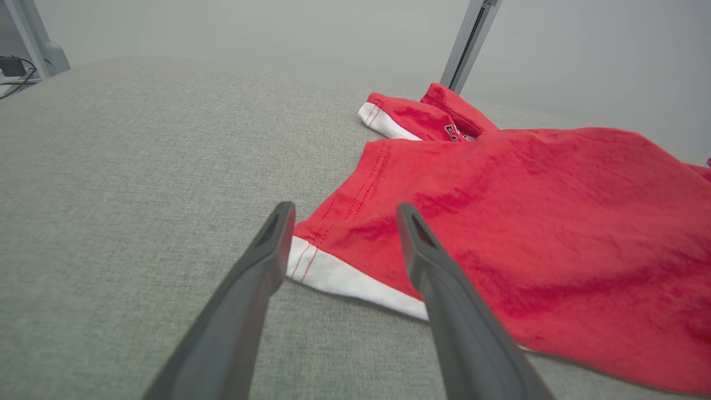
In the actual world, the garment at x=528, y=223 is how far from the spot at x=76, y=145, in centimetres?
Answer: 32.2
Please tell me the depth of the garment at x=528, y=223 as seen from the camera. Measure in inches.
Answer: 6.9
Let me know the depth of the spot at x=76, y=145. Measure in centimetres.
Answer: 19.0
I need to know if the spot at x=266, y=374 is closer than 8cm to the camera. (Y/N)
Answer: N.
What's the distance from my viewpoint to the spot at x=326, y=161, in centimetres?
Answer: 21.6
